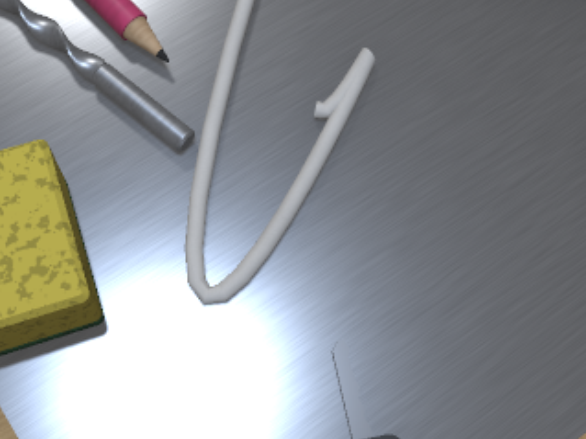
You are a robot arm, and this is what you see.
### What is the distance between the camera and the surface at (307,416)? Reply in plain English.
The depth is 308 millimeters.

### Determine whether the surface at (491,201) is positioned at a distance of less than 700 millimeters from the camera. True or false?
True

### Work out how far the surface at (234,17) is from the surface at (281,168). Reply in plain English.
Around 62 millimeters, point to point.

